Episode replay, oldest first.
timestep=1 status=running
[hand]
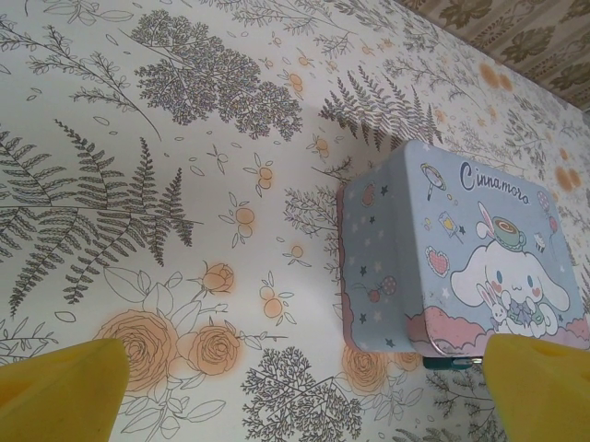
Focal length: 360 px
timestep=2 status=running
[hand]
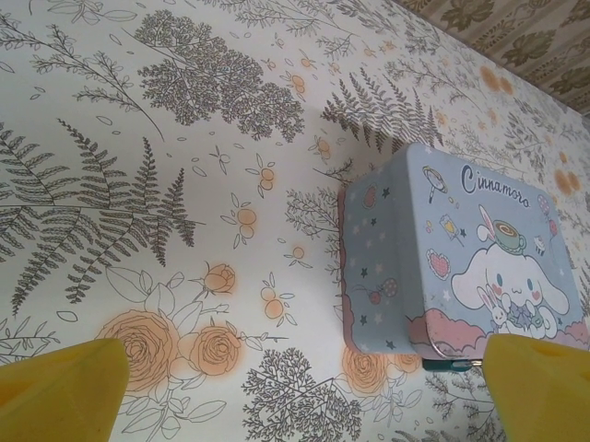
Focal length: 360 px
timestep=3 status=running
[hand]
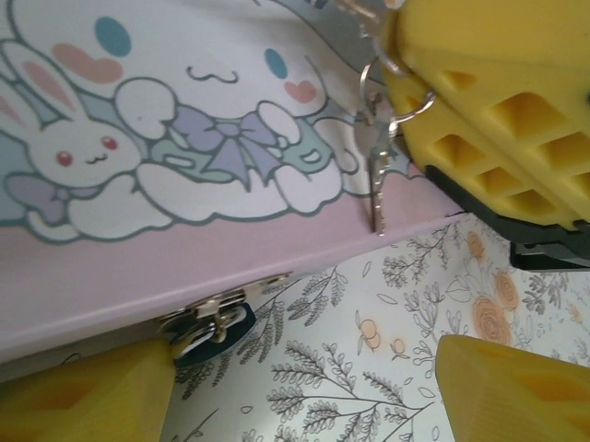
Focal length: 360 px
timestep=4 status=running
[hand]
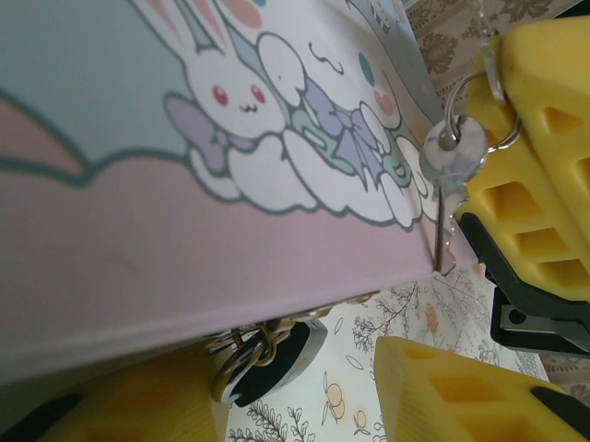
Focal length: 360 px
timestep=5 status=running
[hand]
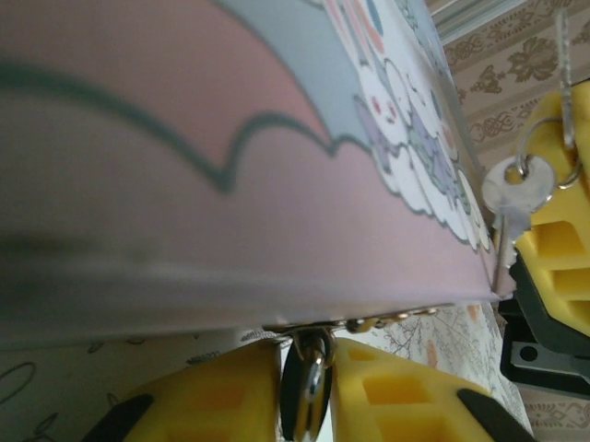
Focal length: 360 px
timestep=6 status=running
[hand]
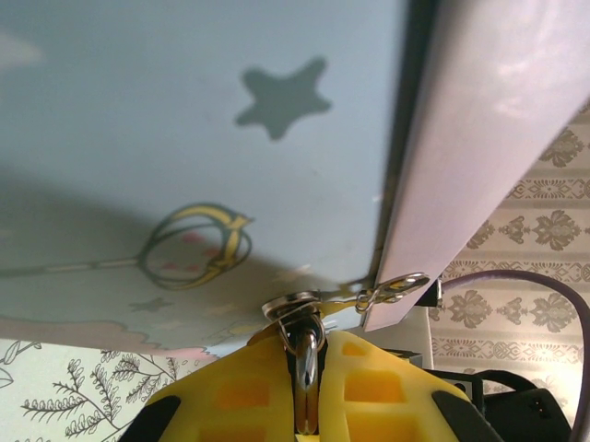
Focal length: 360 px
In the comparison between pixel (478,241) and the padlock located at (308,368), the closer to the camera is the padlock located at (308,368).
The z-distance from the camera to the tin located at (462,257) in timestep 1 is 21.2 cm.
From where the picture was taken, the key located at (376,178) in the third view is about 8.2 cm away.
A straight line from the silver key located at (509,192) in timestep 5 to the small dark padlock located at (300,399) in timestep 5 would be 6.2 cm long.
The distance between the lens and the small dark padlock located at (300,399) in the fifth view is 7.3 cm.
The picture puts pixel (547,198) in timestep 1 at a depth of 29.1 cm.
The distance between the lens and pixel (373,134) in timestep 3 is 8.5 cm.
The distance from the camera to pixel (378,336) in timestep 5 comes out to 19.1 cm.
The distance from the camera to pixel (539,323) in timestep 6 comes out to 61.0 cm.
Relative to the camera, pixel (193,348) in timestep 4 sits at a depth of 8.4 cm.
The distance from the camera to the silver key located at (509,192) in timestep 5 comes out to 7.7 cm.
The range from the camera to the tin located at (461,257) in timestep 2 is 21.3 cm.
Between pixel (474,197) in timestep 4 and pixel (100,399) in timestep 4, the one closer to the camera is pixel (100,399) in timestep 4.
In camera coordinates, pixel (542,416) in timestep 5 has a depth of 49.7 cm.
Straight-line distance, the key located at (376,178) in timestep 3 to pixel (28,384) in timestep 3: 8.2 cm.
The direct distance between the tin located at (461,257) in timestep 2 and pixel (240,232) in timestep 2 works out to 13.5 cm.
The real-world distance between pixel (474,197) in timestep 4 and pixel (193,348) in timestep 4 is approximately 7.5 cm.
